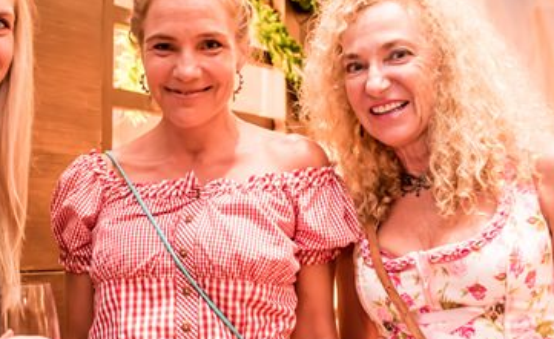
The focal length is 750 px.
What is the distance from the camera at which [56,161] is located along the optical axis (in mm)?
2543

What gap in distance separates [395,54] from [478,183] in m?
0.32

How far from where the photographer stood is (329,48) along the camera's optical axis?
1.78 m

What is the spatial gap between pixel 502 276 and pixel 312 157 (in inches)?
18.1

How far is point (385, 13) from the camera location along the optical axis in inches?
66.1

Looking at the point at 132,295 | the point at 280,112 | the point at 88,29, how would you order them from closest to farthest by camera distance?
the point at 132,295, the point at 88,29, the point at 280,112

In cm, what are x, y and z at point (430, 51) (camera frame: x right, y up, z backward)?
(32, 25, -169)

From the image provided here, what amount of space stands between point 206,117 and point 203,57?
123 mm

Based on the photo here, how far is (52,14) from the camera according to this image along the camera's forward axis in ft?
8.36

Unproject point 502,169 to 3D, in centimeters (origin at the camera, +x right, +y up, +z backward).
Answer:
(46, 0, -163)

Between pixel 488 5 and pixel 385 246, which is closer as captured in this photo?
pixel 385 246

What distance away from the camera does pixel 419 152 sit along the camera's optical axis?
5.72ft

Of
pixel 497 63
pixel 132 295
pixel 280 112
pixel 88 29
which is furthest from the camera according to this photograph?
pixel 280 112

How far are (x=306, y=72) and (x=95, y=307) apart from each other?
2.62ft

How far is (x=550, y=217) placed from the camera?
1595 millimetres

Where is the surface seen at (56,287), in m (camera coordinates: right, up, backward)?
(-0.76, -0.41, -2.49)

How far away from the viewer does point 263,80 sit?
13.7ft

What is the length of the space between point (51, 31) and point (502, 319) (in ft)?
5.79

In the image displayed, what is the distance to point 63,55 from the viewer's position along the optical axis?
2.60 meters

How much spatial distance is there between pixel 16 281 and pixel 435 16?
1.04 m

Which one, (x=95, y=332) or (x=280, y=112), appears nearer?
(x=95, y=332)

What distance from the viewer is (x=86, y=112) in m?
2.67
